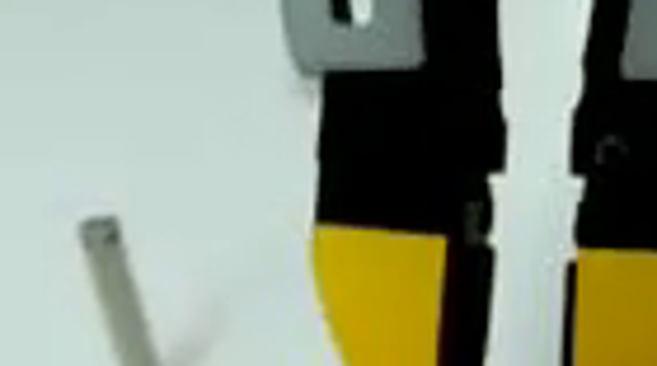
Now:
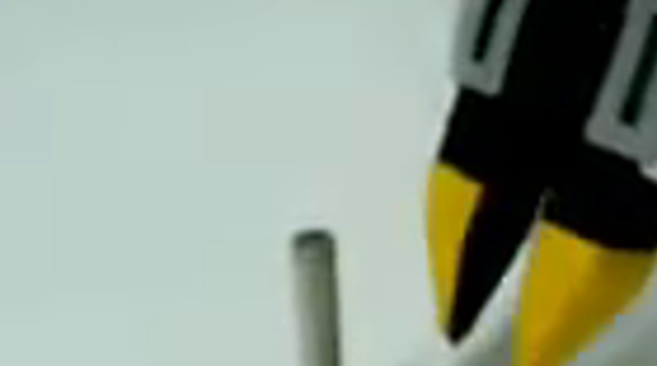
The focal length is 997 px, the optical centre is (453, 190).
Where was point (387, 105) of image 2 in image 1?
out of view
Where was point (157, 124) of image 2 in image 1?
out of view
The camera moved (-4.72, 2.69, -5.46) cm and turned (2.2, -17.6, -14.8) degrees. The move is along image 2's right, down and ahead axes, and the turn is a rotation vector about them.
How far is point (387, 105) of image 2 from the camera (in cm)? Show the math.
Match in image 1: out of view, so can't triangulate
Depth by eye: about 49.6 cm
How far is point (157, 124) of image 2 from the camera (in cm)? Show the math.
Match in image 1: out of view, so can't triangulate
Depth by eye: about 47.2 cm
